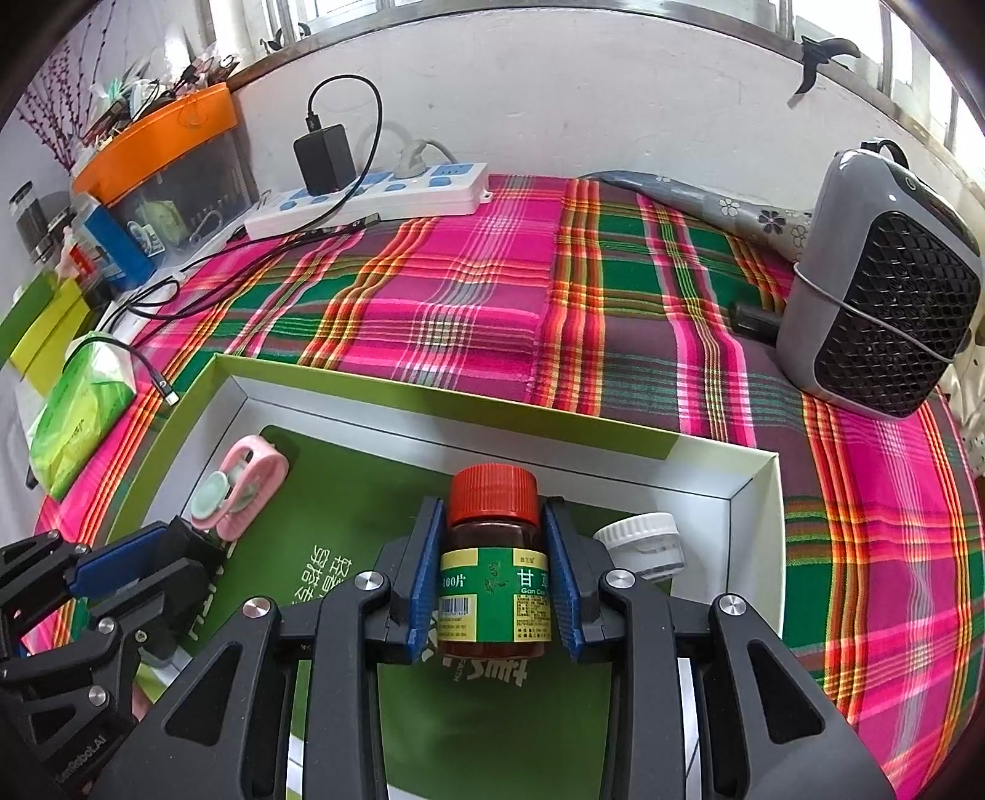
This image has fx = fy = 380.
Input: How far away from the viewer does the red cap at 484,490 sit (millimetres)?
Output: Estimated at 106 mm.
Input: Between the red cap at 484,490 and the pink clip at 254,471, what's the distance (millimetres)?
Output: They're about 94 mm apart.
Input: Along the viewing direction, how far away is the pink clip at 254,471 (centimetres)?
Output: 12.8 cm, roughly.
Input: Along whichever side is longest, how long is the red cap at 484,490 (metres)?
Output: Maybe 0.026 m.
